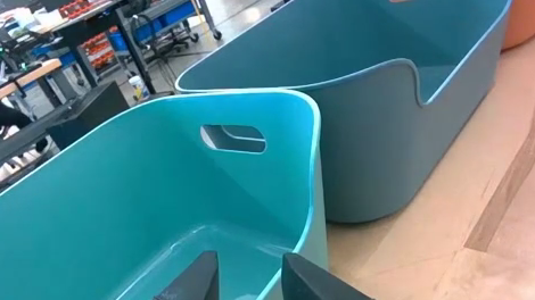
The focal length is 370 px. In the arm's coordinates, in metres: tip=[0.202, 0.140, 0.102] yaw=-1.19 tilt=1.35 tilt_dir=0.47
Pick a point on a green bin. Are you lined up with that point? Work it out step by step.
Green bin: pixel (134, 211)
Where the gripper would land if lowered vertically: below the image
Offset right in the image ≈ -0.107 m
Offset up in the image ≈ 0.166 m
Image right, in the arm's axes = (cos(yaw), sin(yaw)) = (cos(-1.19), sin(-1.19)) = (0.372, -0.928)
Image up, in the arm's axes = (-sin(yaw), cos(yaw)) = (0.928, 0.372)
Move = offset right × image right + offset up × image up = -0.107 × (0.372, -0.928) + 0.166 × (0.928, 0.372) = (0.114, 0.161) m
Target = tip + move = (0.202, 0.140) + (0.114, 0.161) = (0.316, 0.301) m
Length of the move = √(0.114² + 0.161²) = 0.197 m
Lined up (within 0.02 m)? 0.197 ≥ 0.02, so no
